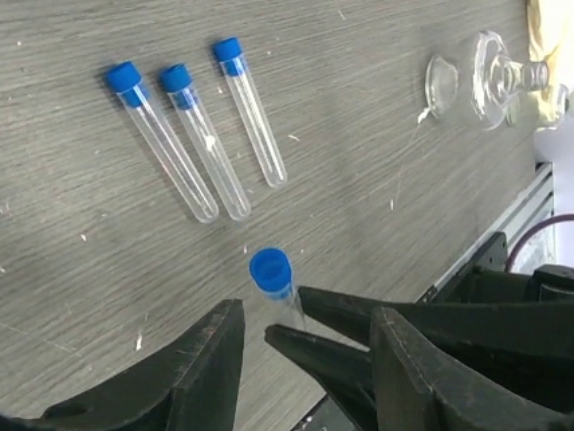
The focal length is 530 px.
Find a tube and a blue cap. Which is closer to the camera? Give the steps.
Tube: at (176, 81), depth ≈ 23.9 cm
Blue cap: at (268, 263), depth ≈ 17.0 cm
Depths: 17.0 < 23.9
Closer to the camera: blue cap
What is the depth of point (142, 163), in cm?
24.2
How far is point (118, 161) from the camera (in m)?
0.233
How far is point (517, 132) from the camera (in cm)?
62.0
